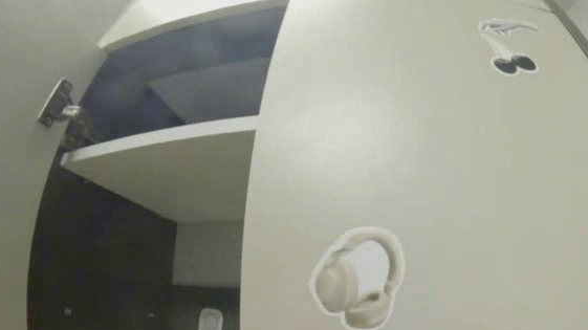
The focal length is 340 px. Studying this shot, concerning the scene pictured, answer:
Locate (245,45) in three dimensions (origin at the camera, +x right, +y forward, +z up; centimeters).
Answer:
(-5.7, 35.1, 15.1)

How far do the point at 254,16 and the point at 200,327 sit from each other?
1.535 ft

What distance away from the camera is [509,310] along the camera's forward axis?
125mm

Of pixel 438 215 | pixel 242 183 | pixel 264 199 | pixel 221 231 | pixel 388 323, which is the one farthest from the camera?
pixel 221 231

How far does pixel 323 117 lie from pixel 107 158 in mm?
224

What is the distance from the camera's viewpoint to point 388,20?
0.245 m

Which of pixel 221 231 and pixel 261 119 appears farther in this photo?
pixel 221 231

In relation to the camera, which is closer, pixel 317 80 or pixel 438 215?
pixel 438 215

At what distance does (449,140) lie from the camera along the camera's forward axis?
0.586ft

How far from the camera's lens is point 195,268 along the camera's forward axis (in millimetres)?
473

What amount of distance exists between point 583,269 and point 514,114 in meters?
0.116

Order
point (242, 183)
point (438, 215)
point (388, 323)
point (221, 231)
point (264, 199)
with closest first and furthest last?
point (388, 323), point (438, 215), point (264, 199), point (242, 183), point (221, 231)

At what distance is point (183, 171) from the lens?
0.314m

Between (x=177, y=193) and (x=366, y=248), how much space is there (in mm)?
277

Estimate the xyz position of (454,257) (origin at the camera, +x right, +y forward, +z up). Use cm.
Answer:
(7.9, 14.5, -4.9)

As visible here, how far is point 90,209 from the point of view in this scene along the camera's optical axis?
13.17 inches

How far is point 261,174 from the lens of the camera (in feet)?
0.630

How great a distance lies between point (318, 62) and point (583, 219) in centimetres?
20.6

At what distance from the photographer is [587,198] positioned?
0.469ft

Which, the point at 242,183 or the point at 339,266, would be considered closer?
the point at 339,266

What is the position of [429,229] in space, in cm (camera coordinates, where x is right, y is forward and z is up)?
(6.8, 15.5, -3.5)

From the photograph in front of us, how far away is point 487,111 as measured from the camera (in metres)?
0.184
